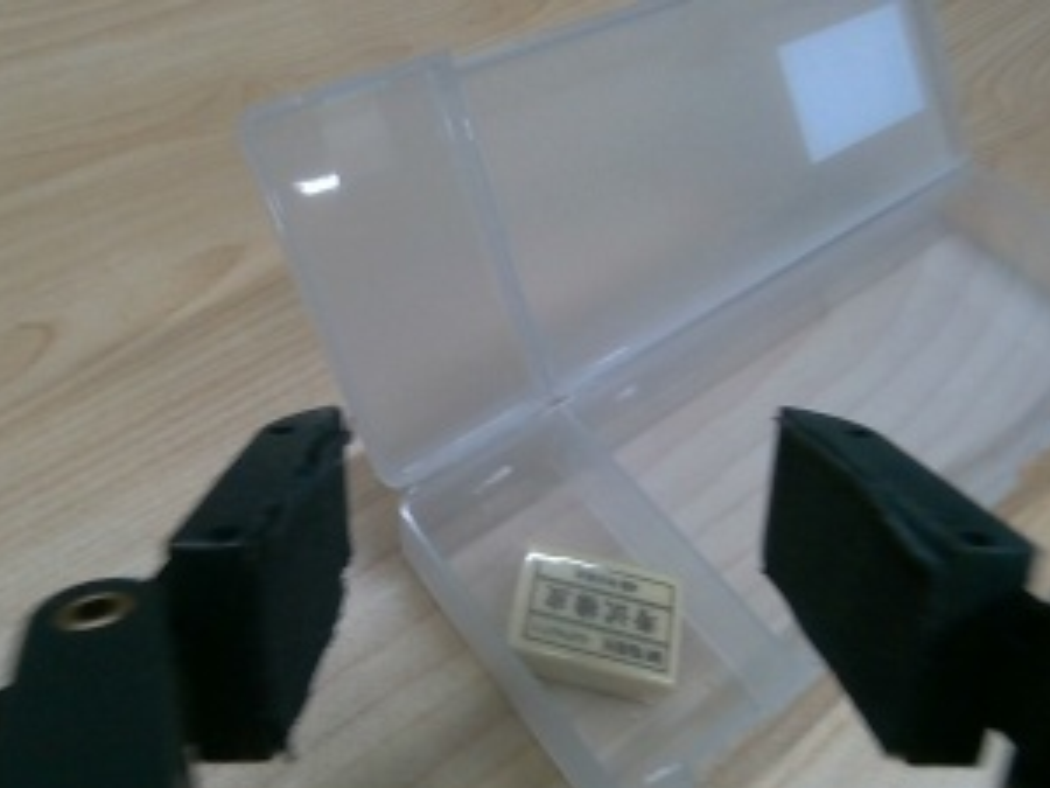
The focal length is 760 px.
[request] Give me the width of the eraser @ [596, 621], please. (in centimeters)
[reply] 3.3
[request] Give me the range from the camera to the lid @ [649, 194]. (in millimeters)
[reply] 175
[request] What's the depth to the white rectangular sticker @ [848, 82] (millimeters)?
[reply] 209
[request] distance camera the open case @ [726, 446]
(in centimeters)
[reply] 18.7
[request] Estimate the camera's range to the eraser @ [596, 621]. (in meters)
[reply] 0.147
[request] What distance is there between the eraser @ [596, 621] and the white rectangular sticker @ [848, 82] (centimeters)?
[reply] 16.7
